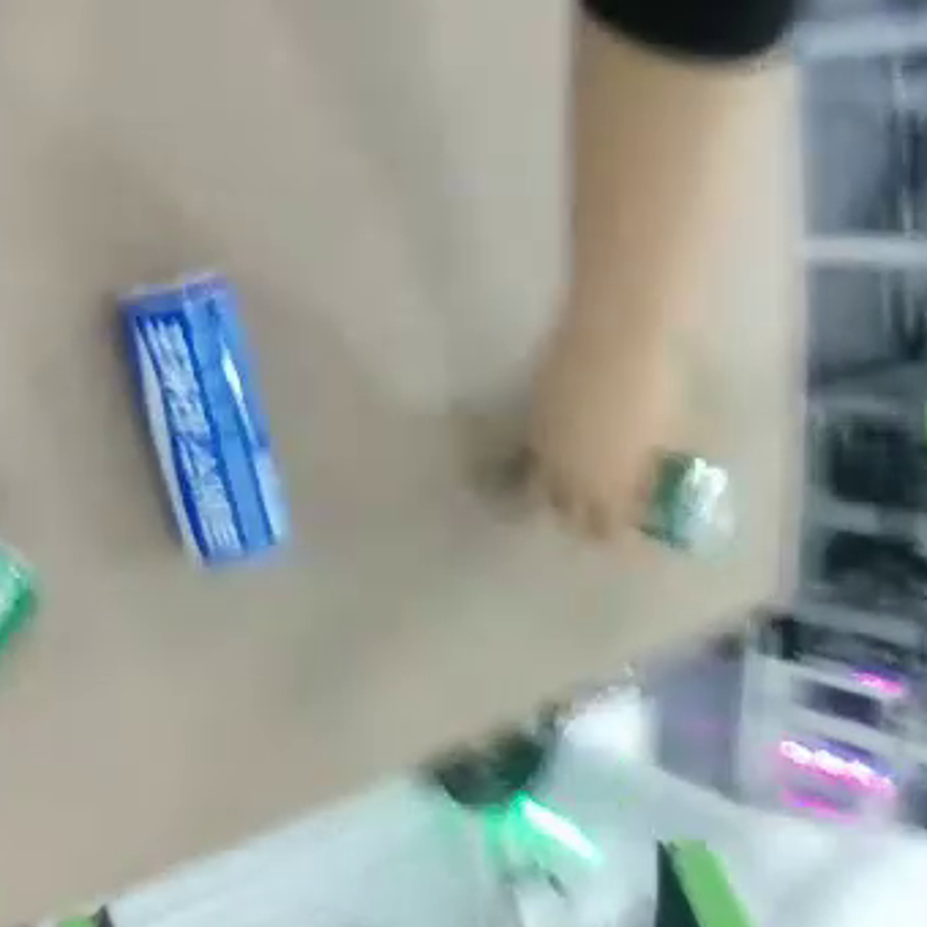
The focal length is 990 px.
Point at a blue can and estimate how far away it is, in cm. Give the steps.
Location: (208, 418)
Opposite edges: (170, 283), (237, 559)
Apparent size = sqrt((237 - 170)^2 + (559 - 283)^2) = 284 px
Real size ≈ 13.0 cm
Depth = focal length * real size / apparent size = 990 * 13.0 / 284 = 45.3 cm
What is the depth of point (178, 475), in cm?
44.3
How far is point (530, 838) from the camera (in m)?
0.888
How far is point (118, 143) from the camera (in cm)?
41.6
